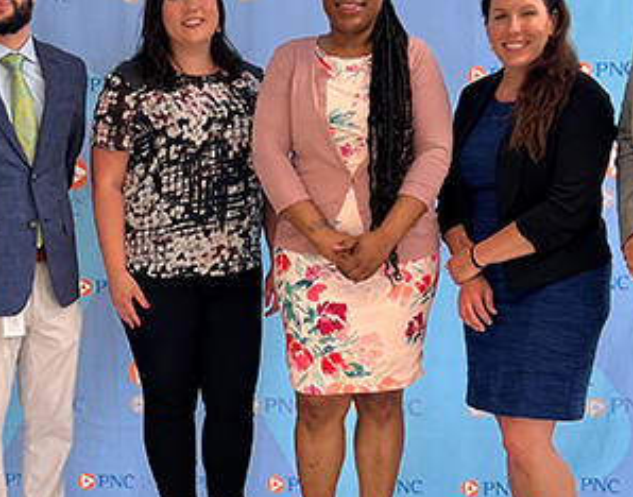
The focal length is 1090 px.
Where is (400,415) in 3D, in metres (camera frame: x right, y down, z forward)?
(0.21, 0.43, 2.83)

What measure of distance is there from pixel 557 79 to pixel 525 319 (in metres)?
0.56

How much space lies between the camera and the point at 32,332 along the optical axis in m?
2.84

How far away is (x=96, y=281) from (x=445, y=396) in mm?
1103

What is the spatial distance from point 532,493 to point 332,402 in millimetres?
530

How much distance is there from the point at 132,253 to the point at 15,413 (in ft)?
2.64

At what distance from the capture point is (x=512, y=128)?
2565 mm

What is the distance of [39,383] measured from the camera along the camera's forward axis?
9.40 feet

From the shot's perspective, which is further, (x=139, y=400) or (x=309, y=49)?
(x=139, y=400)

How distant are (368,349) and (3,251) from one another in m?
0.94

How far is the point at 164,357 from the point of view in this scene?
284 cm

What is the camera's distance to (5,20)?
270 centimetres

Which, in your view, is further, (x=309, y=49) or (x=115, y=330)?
(x=115, y=330)

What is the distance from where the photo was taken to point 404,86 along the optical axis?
267 cm

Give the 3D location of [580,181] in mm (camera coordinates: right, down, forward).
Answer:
(594, -151, 2511)

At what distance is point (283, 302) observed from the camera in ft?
9.09

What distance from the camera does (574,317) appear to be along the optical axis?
2.60 m

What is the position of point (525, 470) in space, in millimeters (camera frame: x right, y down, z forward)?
(504, 537, 2687)

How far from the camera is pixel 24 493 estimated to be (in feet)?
9.69

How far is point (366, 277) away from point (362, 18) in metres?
0.62
